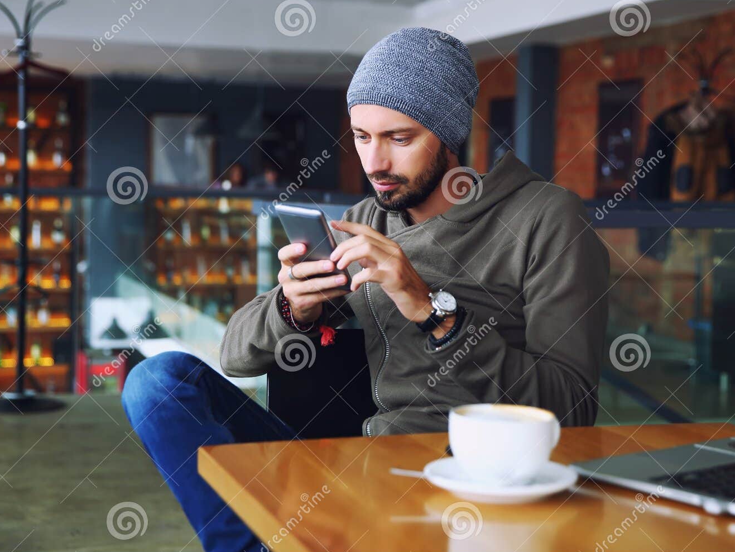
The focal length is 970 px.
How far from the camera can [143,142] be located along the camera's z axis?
39.6 ft

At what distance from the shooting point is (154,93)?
1223 centimetres

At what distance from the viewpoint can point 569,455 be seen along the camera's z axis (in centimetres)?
103

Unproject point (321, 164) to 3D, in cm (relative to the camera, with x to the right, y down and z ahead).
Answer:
(-64, -156, 1363)

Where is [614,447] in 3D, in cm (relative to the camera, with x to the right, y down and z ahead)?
(27, 19, 107)

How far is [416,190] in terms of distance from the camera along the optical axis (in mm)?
1615

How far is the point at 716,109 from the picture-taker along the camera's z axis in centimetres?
641

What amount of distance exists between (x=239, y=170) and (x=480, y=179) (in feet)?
31.7

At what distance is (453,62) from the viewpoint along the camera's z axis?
1611 mm

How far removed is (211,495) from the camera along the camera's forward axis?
115cm

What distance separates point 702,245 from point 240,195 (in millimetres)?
2386

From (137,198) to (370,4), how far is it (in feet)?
14.2

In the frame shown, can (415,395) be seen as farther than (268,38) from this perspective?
No

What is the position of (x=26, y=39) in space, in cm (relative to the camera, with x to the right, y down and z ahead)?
(-150, -104, 430)

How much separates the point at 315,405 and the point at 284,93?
1159 cm

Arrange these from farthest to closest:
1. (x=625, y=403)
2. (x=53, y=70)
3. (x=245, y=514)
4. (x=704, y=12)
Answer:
(x=704, y=12), (x=53, y=70), (x=625, y=403), (x=245, y=514)

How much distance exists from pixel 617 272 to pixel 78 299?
2.84 m

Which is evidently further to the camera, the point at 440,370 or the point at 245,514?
the point at 440,370

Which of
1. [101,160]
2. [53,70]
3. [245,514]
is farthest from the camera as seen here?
[101,160]

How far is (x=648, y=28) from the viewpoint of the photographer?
7616 mm

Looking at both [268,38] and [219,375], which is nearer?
[219,375]

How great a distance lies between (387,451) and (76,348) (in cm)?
435

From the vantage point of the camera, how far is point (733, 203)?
3673 millimetres
